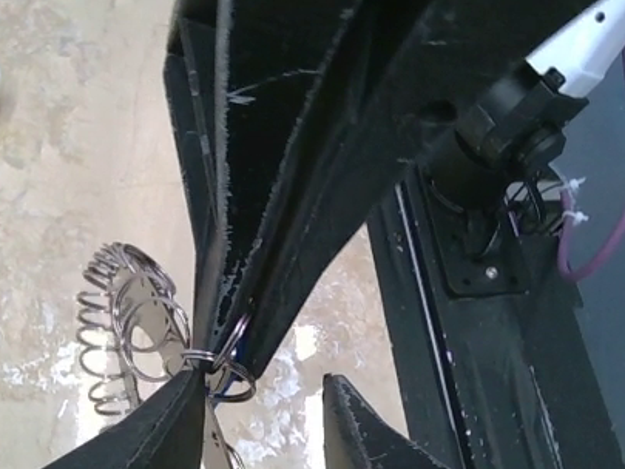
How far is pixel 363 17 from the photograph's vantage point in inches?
3.91

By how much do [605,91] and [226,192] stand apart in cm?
61.2

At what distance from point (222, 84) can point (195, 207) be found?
5.5 cm

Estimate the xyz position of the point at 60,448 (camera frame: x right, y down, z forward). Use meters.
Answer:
(-0.155, 0.131, 0.355)

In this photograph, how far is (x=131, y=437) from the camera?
9.6 centimetres

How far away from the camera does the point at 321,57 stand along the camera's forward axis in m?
0.095

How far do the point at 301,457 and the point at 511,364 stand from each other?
17.2 cm

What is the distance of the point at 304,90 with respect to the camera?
0.326 ft

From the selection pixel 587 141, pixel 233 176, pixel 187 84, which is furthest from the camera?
pixel 587 141

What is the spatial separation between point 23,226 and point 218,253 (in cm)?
35.9

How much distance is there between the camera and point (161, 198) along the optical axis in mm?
465

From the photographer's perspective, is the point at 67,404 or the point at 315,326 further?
the point at 315,326

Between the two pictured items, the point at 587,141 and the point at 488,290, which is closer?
the point at 488,290

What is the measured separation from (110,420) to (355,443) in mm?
318

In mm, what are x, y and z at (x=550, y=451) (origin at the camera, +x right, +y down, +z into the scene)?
(166, 151, 410)

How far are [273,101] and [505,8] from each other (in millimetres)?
37

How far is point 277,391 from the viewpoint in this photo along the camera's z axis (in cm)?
40.2

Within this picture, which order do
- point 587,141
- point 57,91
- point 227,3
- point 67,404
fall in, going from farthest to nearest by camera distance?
1. point 587,141
2. point 57,91
3. point 67,404
4. point 227,3

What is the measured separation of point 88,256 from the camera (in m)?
0.426

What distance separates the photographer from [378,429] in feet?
0.332

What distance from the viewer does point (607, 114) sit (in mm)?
603

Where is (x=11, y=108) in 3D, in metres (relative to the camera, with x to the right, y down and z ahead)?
(-0.241, -0.100, 0.481)
